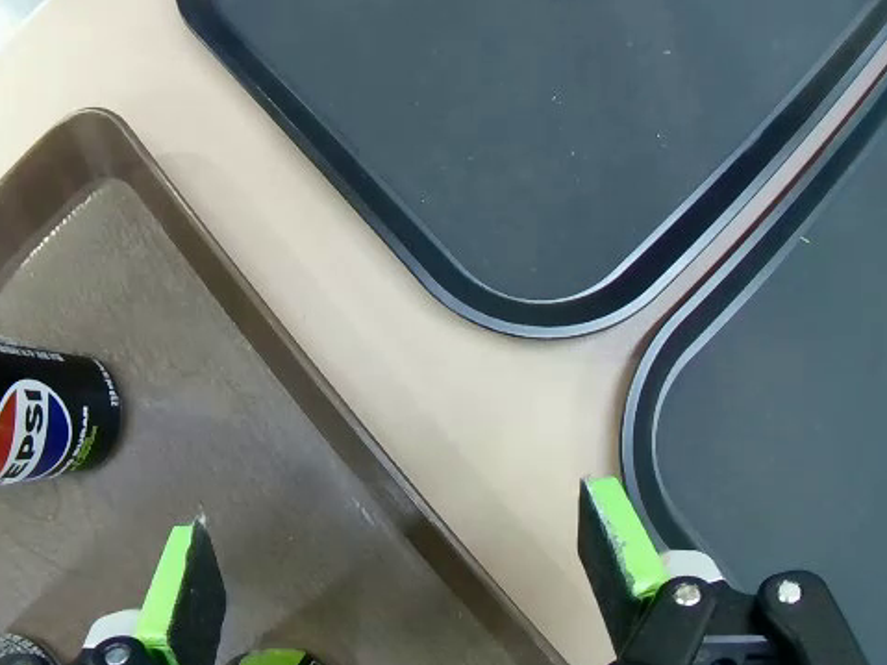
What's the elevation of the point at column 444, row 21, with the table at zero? Roughly 0 mm.
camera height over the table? Roughly 244 mm.
